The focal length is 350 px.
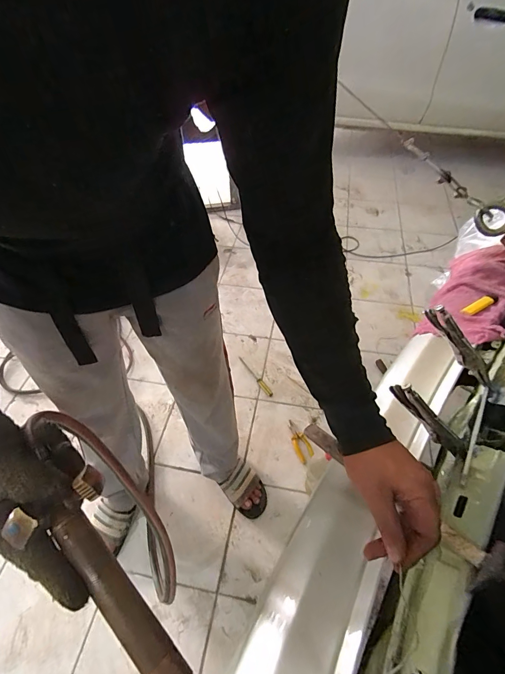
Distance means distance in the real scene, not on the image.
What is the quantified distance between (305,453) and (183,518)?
1.459 feet

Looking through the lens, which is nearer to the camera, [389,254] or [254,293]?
[254,293]

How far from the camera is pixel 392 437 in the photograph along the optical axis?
14.97 inches

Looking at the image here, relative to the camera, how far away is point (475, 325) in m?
0.656

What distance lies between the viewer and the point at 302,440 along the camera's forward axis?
1.203 metres

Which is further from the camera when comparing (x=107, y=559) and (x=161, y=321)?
(x=161, y=321)

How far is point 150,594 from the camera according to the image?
3.119 ft

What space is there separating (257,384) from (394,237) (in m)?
1.280

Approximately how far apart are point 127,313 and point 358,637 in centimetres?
52.1

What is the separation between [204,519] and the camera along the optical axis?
3.536ft

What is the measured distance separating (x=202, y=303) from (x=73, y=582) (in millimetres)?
440

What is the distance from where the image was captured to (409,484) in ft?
1.079

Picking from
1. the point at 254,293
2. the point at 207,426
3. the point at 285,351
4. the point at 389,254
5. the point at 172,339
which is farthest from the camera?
the point at 389,254

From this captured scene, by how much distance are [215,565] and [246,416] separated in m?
0.473

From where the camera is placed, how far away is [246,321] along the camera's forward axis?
1606 millimetres

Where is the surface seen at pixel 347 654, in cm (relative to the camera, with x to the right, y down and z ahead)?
(9.8, 33.0, 35.6)

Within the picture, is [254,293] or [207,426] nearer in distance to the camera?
[207,426]

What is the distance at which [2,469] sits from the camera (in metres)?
0.254

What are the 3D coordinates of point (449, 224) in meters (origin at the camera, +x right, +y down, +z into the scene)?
(1.169, -0.662, 2.108)

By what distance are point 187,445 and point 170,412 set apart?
14.0cm

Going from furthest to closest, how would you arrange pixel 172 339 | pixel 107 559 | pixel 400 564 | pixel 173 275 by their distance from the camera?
pixel 172 339, pixel 173 275, pixel 400 564, pixel 107 559

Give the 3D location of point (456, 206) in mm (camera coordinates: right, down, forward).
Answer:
(1260, -804, 2202)

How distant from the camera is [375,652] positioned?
361 millimetres
